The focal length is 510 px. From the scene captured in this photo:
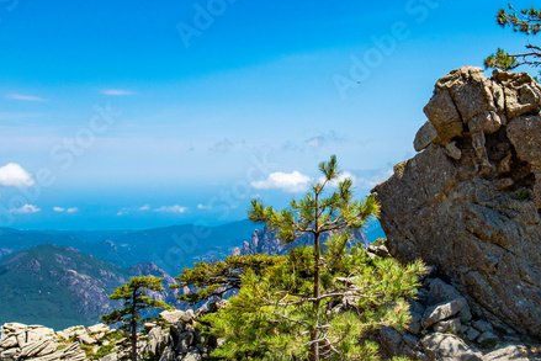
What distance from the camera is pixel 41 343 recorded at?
30097 mm

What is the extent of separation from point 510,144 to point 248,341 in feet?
51.1

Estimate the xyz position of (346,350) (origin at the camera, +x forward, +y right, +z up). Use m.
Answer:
(9.42, 1.50, -3.30)

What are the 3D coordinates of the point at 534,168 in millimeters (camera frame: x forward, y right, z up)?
(19815, 10799, 451)

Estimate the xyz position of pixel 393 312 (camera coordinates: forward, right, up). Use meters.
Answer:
(9.30, 2.38, -2.54)

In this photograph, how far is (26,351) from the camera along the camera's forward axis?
96.7 ft

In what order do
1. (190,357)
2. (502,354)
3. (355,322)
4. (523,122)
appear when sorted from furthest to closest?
(190,357) > (523,122) > (502,354) > (355,322)

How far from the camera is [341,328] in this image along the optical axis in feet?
30.8

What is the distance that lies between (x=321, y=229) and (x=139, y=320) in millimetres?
14161

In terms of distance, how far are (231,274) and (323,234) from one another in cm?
1593

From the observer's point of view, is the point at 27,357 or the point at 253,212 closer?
the point at 253,212

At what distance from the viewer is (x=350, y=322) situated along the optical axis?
929cm

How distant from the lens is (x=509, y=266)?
62.4 ft

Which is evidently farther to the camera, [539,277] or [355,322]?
[539,277]

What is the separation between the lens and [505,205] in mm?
19801

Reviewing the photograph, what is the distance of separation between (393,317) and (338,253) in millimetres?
1635

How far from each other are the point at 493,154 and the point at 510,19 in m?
5.39

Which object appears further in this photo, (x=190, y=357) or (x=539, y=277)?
(x=190, y=357)

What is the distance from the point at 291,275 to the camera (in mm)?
9954

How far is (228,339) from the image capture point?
34.2 feet

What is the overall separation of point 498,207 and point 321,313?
13.0 m

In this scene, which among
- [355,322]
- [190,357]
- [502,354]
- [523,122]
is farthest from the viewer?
[190,357]
